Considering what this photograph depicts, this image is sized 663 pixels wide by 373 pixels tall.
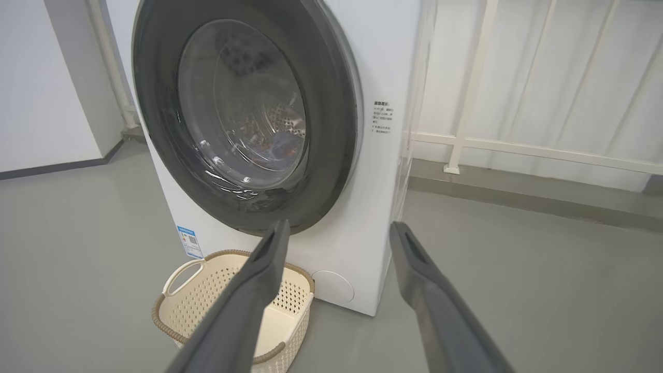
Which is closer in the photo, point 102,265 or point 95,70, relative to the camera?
point 102,265

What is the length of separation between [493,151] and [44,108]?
7.506 feet

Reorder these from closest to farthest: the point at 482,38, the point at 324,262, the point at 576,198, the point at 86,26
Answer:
the point at 324,262 → the point at 482,38 → the point at 576,198 → the point at 86,26

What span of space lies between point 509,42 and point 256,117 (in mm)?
1030

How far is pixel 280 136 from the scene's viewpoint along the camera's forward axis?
491mm

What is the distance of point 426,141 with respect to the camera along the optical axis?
1.125 meters

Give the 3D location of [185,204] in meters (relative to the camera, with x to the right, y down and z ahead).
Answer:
(-0.366, 0.049, 0.640)

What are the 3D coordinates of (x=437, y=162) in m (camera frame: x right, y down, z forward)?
(0.517, -0.105, 1.238)

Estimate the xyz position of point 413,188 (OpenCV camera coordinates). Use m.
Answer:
(0.376, 0.019, 1.170)

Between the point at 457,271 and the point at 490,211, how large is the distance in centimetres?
45.0

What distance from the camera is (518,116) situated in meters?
1.026

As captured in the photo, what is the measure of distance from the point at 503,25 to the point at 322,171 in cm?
102.7

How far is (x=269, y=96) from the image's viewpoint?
17.86 inches

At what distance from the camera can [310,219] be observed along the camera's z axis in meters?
0.446

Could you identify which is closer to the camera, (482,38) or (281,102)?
(281,102)

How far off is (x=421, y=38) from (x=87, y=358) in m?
0.844

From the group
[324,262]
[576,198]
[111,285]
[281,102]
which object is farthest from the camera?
[576,198]

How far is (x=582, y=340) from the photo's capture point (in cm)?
53.6

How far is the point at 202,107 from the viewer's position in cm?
53.1

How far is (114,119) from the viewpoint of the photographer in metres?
1.613

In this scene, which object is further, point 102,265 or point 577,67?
point 577,67

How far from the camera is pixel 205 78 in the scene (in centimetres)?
49.4

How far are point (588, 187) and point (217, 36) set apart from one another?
1515 millimetres
